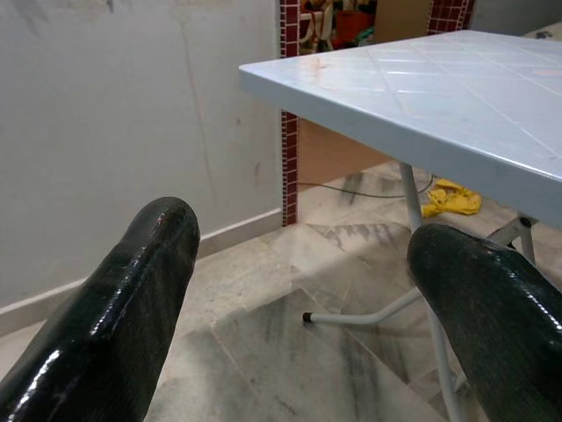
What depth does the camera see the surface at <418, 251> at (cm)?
10.2 cm
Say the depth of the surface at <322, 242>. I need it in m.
1.365 m
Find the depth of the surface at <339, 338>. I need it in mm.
1010 mm
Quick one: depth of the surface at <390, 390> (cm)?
88.9 cm
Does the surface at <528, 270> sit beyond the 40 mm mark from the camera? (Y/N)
Y
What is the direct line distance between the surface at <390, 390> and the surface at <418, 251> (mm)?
928 mm
